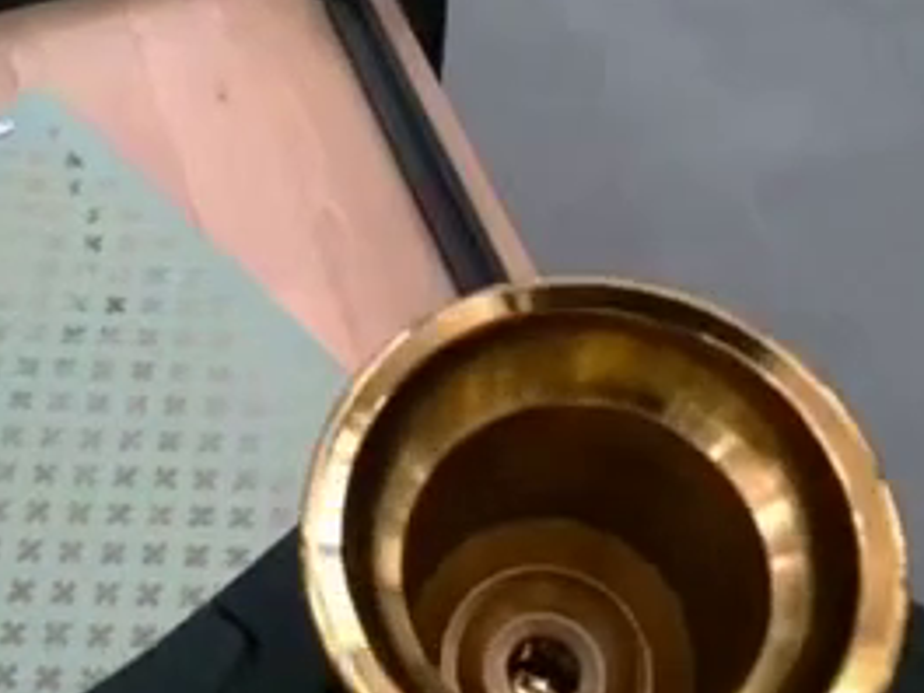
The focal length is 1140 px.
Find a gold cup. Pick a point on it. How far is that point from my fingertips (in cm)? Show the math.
Where the fingertips would meet: pixel (545, 520), depth ≈ 10.9 cm
Gold cup: pixel (603, 537), depth ≈ 9.5 cm
Ahead = object depth − fingertip depth = 9.5 − 10.9 = -1.4 cm
Right of the fingertips ≈ 0.4 cm
Down from the fingertips ≈ -0.1 cm
Straight-line distance = √(ahead² + right² + down²) = √((-1.4)² + 0.4² + (-0.1)²) = 1.5 cm
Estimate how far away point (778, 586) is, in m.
0.08
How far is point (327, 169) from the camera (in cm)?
55.2
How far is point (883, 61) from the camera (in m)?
1.78
